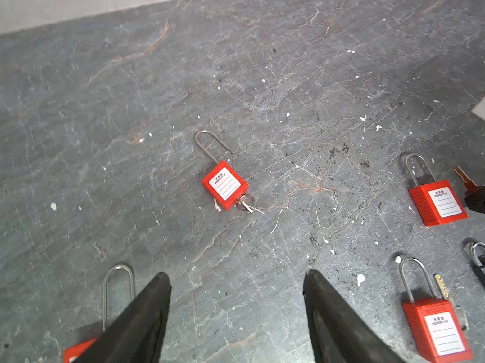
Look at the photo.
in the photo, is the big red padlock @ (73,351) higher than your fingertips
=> No
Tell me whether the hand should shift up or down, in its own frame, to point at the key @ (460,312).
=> Down
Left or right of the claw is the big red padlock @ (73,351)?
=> Left
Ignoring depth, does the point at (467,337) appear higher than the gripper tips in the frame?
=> No
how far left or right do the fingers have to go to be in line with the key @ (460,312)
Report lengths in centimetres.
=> Right: 24.3 centimetres
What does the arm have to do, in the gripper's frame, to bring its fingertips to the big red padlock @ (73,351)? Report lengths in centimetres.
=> Left: 15.2 centimetres; down: 14.4 centimetres; forward: 4.3 centimetres
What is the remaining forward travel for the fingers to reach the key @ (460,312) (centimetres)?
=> 7.2 centimetres
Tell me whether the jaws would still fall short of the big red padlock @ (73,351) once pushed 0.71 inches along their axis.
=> Yes
